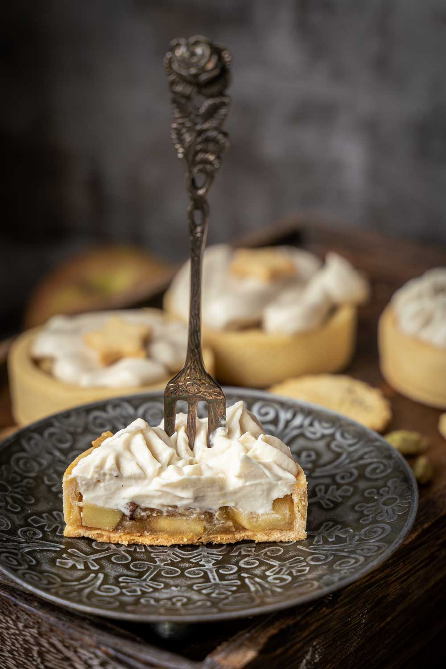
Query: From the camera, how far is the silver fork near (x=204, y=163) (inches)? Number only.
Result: 15.9
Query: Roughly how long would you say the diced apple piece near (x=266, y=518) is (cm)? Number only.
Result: 1.8
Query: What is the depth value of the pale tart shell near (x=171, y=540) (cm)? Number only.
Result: 40.1
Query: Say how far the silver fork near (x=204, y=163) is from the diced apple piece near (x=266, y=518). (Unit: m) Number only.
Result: 0.116
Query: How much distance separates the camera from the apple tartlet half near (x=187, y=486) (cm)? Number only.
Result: 39.3
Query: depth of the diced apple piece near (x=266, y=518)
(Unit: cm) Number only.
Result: 39.9
